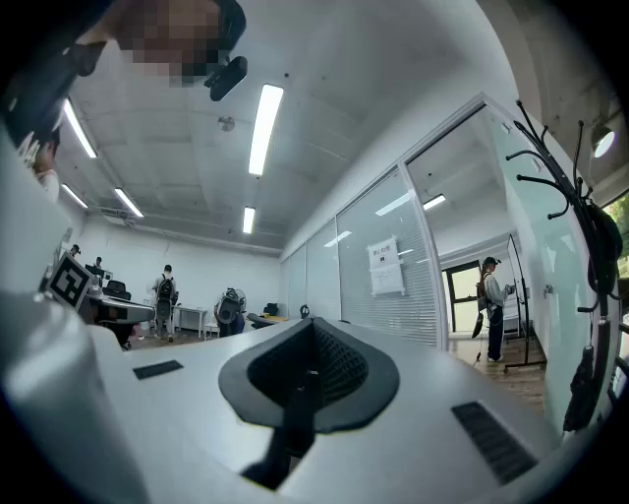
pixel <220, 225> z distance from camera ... 164.4 in
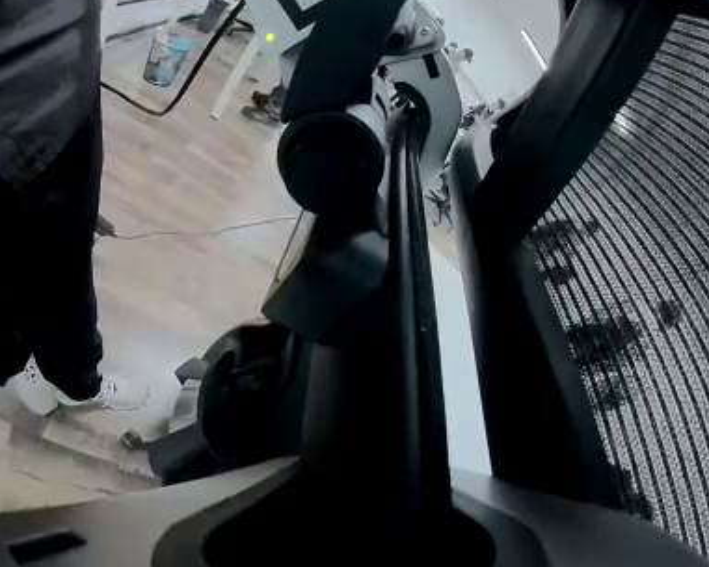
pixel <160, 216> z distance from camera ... 41.5 in
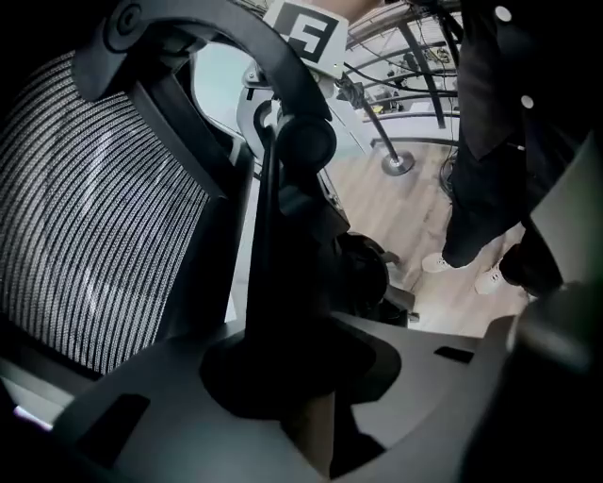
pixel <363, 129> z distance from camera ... 43.7 in
